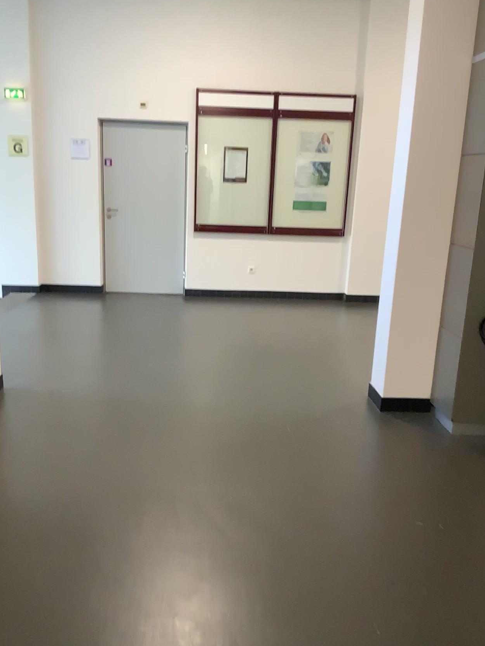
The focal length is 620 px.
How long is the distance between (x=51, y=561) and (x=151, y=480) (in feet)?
2.41

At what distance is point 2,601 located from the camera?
6.76 feet

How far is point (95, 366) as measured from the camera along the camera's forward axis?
183 inches

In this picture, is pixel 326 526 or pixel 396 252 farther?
pixel 396 252

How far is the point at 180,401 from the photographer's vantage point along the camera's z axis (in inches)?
158

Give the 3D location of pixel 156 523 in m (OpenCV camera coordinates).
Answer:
(-0.36, 0.84, 2.58)

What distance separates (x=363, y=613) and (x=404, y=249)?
2.29 m

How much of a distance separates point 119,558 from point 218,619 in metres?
0.49

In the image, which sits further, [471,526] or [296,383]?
[296,383]

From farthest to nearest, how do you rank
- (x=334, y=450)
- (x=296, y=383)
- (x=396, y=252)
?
(x=296, y=383) → (x=396, y=252) → (x=334, y=450)

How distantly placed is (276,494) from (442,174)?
2.12 meters

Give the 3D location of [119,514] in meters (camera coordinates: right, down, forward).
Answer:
(-0.53, 0.82, 2.63)

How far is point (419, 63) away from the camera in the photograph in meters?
3.54

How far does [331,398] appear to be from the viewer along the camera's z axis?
4.19 metres

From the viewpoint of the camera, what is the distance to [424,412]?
3973 millimetres

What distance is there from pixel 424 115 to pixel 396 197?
48 cm

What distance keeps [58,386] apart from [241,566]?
2.30m

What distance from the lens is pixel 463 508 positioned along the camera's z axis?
2.83 meters

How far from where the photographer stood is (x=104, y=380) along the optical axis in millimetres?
4347

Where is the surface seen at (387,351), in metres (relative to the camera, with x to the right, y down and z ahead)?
(0.92, 0.18, 3.98)

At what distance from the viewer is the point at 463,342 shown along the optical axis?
11.7ft

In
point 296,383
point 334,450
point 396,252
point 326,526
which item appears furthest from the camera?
point 296,383
